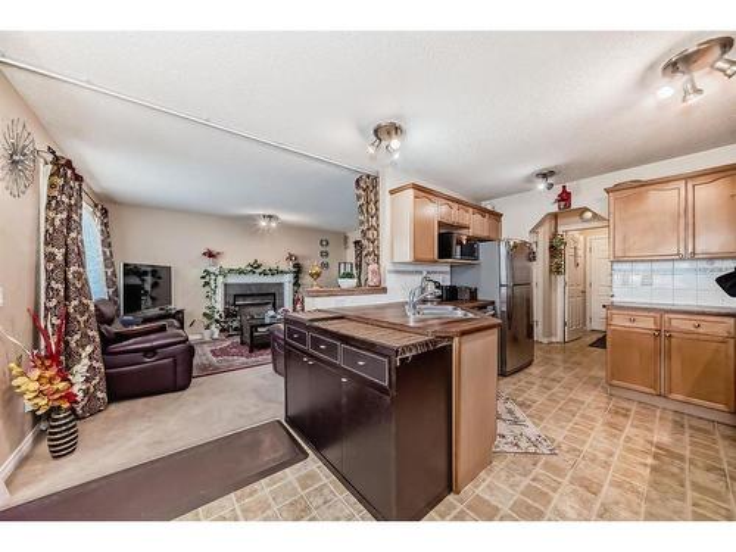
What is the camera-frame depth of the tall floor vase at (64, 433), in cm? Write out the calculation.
Opposite edges: (57, 408), (61, 458)
True size across the view ~ 34.9 cm
Size in pixels = sqrt((61 - 57)**2 + (458 - 408)**2) = 50 px
Focal length ~ 280 px
Depth = focal length * true size / size in pixels = 280 * 34.9 / 50 = 195.4 cm
